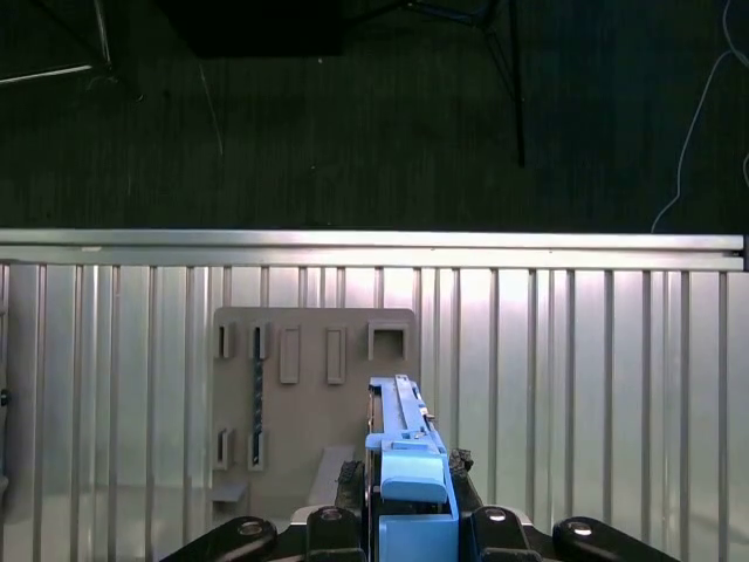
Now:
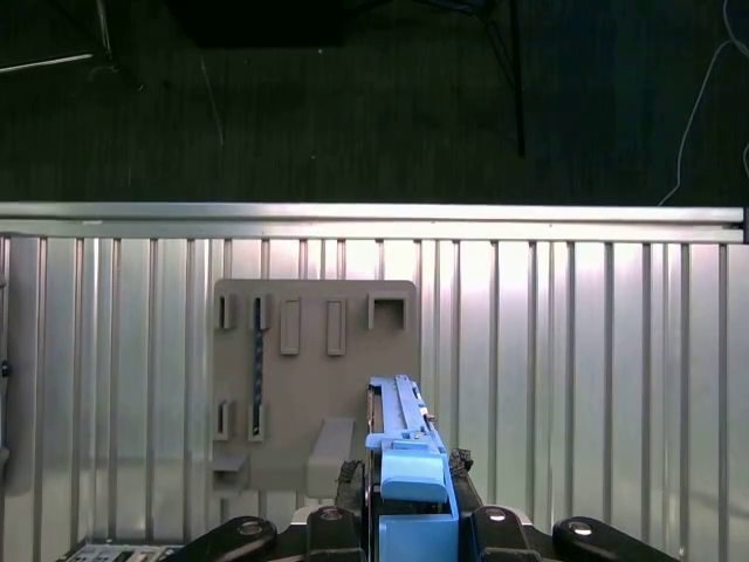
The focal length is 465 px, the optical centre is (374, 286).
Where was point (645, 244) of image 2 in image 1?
[645, 271]
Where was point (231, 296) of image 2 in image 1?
[230, 326]
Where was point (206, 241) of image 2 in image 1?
[205, 269]
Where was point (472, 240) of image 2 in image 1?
[472, 268]
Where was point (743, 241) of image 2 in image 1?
[743, 269]
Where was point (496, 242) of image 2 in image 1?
[496, 270]
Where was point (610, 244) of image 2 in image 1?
[610, 271]
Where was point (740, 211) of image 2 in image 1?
[740, 239]
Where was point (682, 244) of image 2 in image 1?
[683, 271]
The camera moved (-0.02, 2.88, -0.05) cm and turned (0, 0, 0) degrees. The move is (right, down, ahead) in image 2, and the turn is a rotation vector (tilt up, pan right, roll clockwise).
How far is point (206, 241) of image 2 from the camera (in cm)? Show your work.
Match in image 1: (205, 269)
Lens distortion: small
With the camera's turn undone = (205, 269) rotated by (0, 0, 0) degrees = (205, 269)
Parallax in y = 269 - 241 = 28 px
Pixels from centre = 269 - 286 = -17 px
Depth = (focal length · move down - pixels from centre · move ahead) / parallax = (465 · 2.88 - (-17) · (-0.05)) / 28 = (1339.2 - 0.85) / 28 = 1338.35 / 28 = 47.8 cm
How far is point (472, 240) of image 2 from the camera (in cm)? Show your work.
Match in image 1: (472, 268)
Lens distortion: small
With the camera's turn undone = (472, 268) rotated by (0, 0, 0) degrees = (472, 268)
Parallax in y = 268 - 240 = 28 px
Pixels from centre = 268 - 286 = -18 px
Depth = (focal length · move down - pixels from centre · move ahead) / parallax = (465 · 2.88 - (-18) · (-0.05)) / 28 = (1339.2 - 0.9) / 28 = 1338.3 / 28 = 47.8 cm
